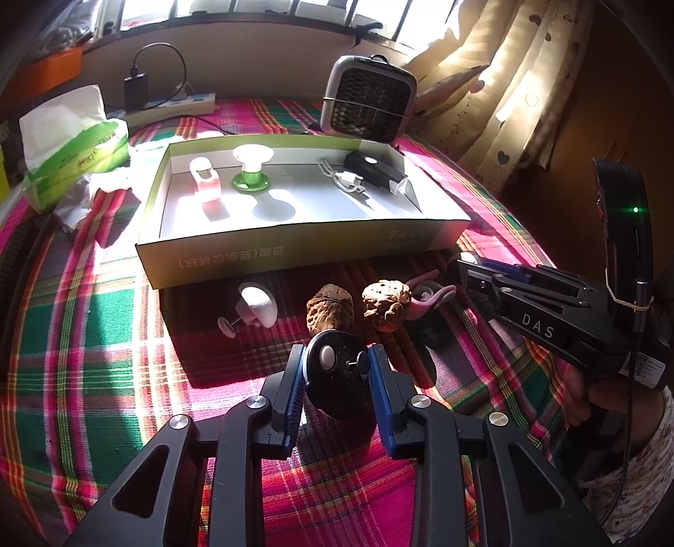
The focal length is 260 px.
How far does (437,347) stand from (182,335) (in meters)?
0.151

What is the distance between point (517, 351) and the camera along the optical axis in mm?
169

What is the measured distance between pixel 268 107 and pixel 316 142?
0.272m

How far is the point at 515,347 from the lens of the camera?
6.74 inches

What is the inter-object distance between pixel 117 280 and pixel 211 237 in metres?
0.082

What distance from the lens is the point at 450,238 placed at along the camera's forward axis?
20.8 cm

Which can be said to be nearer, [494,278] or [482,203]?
[494,278]

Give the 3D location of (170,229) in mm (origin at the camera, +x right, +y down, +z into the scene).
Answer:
(-118, -41, 155)

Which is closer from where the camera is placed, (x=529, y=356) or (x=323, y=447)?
(x=323, y=447)

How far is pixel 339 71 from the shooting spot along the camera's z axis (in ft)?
0.817

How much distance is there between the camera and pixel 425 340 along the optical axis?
6.12 inches

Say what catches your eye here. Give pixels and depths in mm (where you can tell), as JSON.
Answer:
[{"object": "green tissue pack", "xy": [72, 139]}, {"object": "power strip", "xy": [177, 105], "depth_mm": 289}, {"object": "green-and-white spool", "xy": [252, 168], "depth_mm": 191}, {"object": "white cable", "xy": [343, 177]}, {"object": "black round disc", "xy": [337, 389], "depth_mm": 105}, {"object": "open cardboard box", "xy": [295, 242], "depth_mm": 142}]

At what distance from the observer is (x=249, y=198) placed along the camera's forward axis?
19.6cm

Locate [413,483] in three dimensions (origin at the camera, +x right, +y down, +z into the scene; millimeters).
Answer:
(39, 100, 99)

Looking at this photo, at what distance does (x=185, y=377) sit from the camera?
0.106 meters

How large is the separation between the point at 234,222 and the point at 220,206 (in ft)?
0.080

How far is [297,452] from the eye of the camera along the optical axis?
9.9 cm

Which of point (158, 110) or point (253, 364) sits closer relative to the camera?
point (253, 364)
